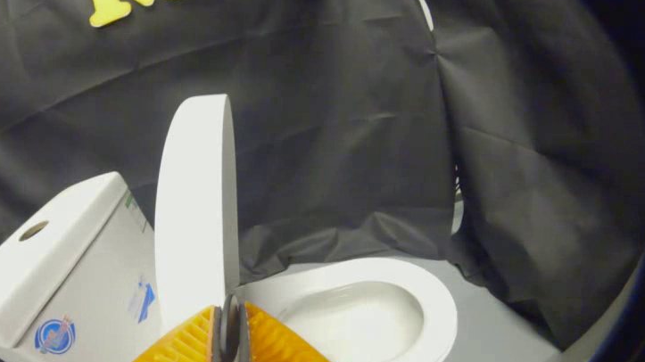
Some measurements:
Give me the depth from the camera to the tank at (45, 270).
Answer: Estimated at 0.159 m.
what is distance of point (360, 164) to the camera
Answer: I'd say 1.125 m.
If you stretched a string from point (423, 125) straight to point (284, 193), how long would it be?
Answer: They're about 0.622 m apart.
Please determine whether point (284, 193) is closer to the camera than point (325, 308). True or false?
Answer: false
